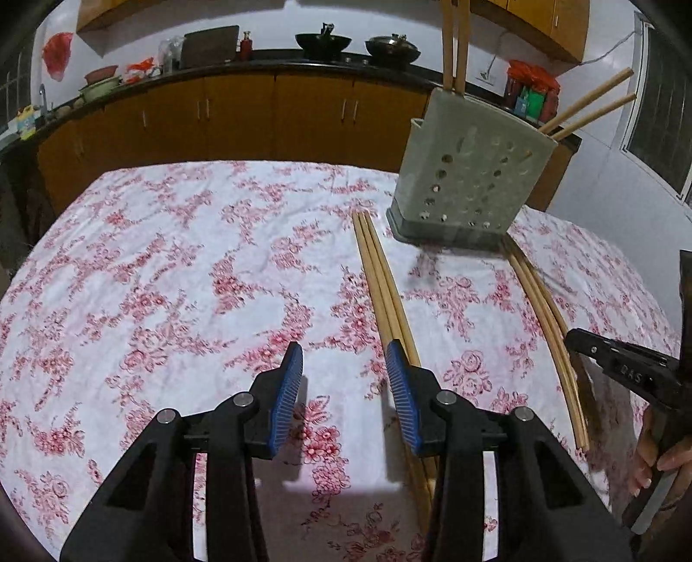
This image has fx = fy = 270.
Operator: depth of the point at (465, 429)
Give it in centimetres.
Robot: ~6.3 centimetres
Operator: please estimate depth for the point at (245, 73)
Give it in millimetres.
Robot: ~934 millimetres
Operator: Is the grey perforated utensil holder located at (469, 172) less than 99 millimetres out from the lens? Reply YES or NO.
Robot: NO
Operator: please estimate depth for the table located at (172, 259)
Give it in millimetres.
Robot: ~189 millimetres
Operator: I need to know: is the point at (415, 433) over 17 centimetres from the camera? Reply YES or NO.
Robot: NO
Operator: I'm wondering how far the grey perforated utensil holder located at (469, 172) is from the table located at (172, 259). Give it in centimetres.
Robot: ~25.9 centimetres
